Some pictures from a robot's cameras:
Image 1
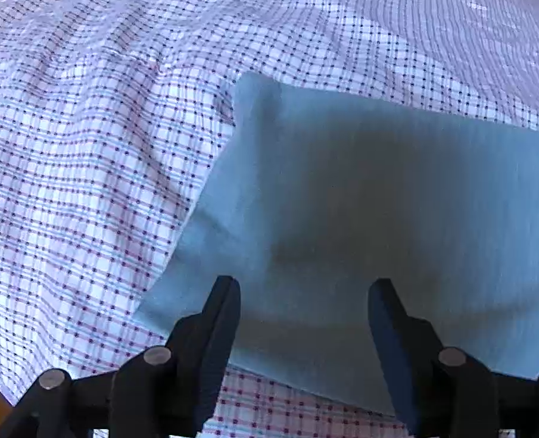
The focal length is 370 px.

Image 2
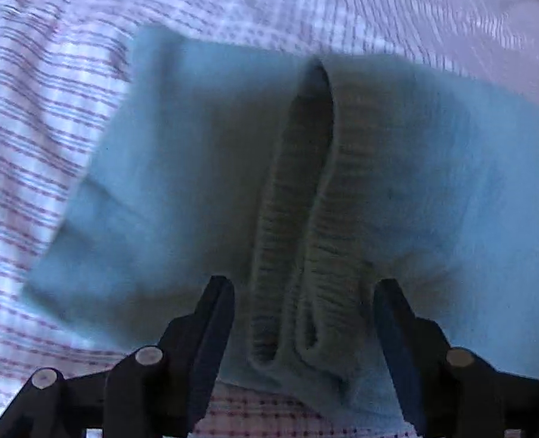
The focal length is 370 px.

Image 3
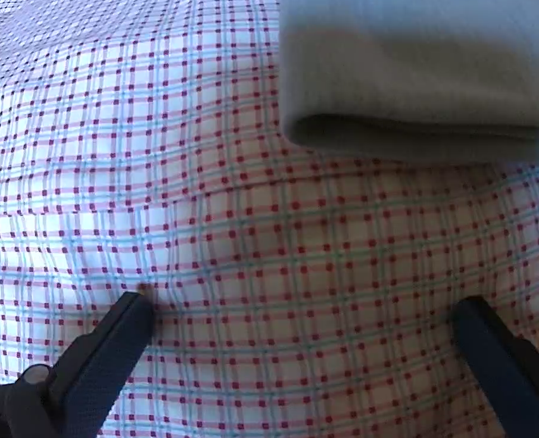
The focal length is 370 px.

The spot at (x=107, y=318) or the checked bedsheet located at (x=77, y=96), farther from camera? checked bedsheet located at (x=77, y=96)
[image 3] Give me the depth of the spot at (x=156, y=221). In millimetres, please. 100
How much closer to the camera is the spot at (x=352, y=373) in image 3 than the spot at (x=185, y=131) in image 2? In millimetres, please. 54
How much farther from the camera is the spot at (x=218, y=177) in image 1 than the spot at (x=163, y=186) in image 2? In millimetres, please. 36
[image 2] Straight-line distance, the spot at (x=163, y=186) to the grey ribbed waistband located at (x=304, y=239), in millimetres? 56
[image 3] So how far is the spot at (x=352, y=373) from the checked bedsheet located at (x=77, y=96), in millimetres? 128
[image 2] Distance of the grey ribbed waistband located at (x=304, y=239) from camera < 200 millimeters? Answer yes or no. yes
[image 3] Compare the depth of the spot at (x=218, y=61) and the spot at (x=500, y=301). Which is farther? spot at (x=218, y=61)
